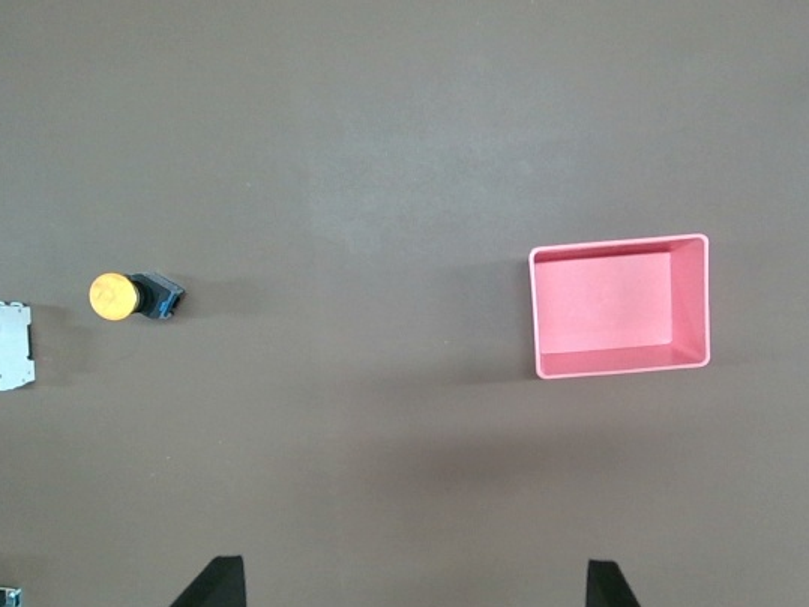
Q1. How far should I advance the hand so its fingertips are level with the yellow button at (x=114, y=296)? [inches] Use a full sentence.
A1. The yellow button at (x=114, y=296) lies ahead of the gripper tips, along the gripper axis, by 12.5 in.

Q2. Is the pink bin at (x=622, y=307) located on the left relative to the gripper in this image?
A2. nope

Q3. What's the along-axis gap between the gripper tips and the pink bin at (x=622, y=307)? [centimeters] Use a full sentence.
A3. Depth-wise, along the approach, the pink bin at (x=622, y=307) lies in front of the fingers by 38.3 cm.

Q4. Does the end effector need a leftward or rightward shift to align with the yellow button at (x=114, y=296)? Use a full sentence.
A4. Compared with the jaws, the yellow button at (x=114, y=296) is off to the left.

